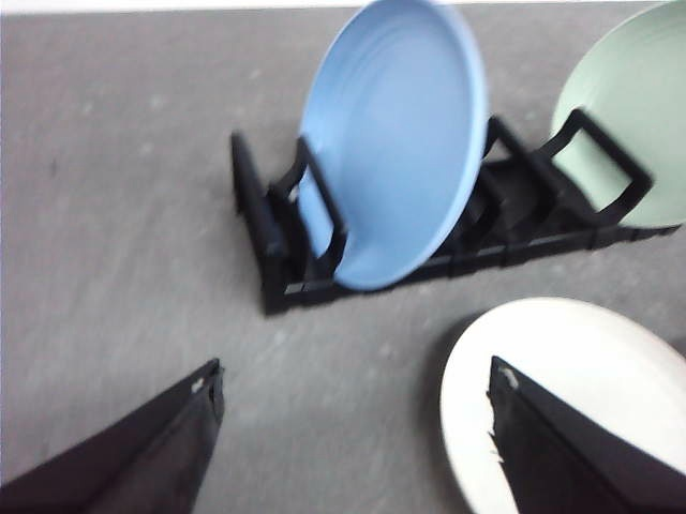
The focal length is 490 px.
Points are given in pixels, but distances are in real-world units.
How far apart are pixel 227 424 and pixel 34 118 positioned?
35.3cm

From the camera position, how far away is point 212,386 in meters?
0.111

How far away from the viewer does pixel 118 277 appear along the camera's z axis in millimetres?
361

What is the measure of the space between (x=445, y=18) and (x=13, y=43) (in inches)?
19.38

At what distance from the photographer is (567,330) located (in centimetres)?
37.4

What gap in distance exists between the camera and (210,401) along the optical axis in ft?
0.364

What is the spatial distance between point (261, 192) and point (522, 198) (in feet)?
0.825

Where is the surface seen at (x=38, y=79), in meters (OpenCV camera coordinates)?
(-0.321, -0.178, 0.491)

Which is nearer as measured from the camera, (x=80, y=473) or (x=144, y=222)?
(x=80, y=473)

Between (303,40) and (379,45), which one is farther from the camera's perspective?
(303,40)

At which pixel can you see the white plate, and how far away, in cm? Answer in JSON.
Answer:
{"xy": [584, 363], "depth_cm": 36.8}

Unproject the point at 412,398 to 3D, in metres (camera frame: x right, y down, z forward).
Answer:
(0.038, 0.098, 0.335)

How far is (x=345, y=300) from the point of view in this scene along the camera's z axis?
0.378 m

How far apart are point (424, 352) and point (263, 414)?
12.3 centimetres

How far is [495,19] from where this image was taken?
729 mm

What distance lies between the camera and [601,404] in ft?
1.149

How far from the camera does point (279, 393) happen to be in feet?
1.060

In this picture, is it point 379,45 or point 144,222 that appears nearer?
point 379,45
